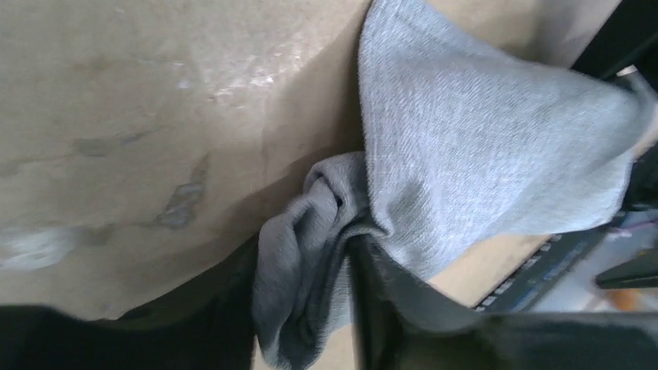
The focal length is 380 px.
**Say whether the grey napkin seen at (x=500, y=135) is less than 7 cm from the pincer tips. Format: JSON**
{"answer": false}

